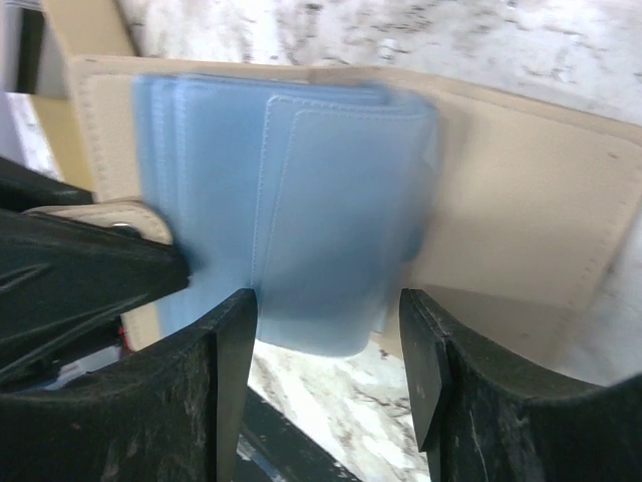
### what is distance between point (x=132, y=438) and point (x=89, y=197)
(Unit: mm) A rough figure will do.
91 millimetres

### Point (x=512, y=390) and point (x=176, y=193): which of them is farther from the lens?
Point (x=176, y=193)

### How far is it from point (x=538, y=280) over to point (x=176, y=193)? (Unit: mm) A rough figure will do.
109 millimetres

### Depth to point (x=132, y=438), please. (Unit: mm) A rough figure will do.
64 millimetres

### Is it point (x=592, y=55) or point (x=538, y=280) that's farther from the camera?
Point (x=538, y=280)

### From point (x=592, y=55), how far is point (x=230, y=391)? (Unit: mm) A rough figure will do.
125 millimetres

### What depth would a depth sensor at the camera report for point (x=89, y=197)? (Unit: mm) A rough figure will do.
133 millimetres

### Does point (x=230, y=391) fall at a range of less than 58 millimetres from the camera?
No

